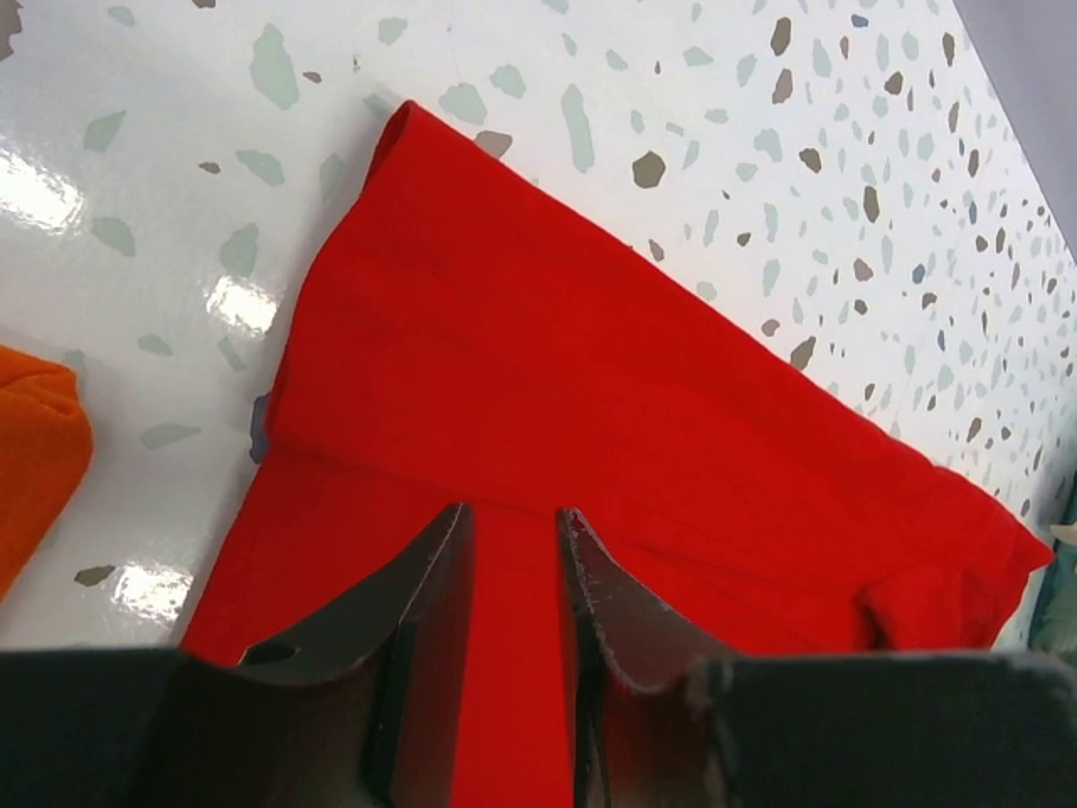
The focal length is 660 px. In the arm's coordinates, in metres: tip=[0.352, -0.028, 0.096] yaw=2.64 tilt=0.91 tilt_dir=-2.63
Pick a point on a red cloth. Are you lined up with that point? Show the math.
Red cloth: pixel (488, 354)
Spot straight below the gripper: (381, 460)
Error right in the picture ≈ 0.041 m
Error up in the picture ≈ 0.034 m
Picture right, in the arm's axes = (cos(yaw), sin(yaw)) = (cos(2.64), sin(2.64)) = (-0.877, 0.481)
Picture up, in the arm's axes = (-sin(yaw), cos(yaw)) = (-0.481, -0.877)
Move = error right × picture right + error up × picture up = 0.041 × (-0.877, 0.481) + 0.034 × (-0.481, -0.877) = (-0.052, -0.010) m
Goal = tip + move = (0.352, -0.028) + (-0.052, -0.010) = (0.300, -0.038) m
Length of the move = √((-0.052)² + (-0.010)²) = 0.053 m
Lined up (within 0.02 m)? 0.053 ≥ 0.02, so no
